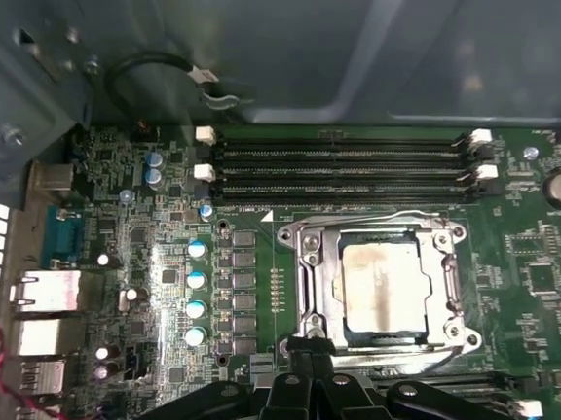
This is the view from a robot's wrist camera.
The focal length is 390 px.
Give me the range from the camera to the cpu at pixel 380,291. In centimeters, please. 19.3 cm
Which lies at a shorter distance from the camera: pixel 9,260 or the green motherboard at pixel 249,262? pixel 9,260
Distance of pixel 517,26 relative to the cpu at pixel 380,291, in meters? 0.129 m
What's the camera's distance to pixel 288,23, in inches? 5.8 in
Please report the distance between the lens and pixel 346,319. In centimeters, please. 19.0 cm
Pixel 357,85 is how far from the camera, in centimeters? 18.7 cm
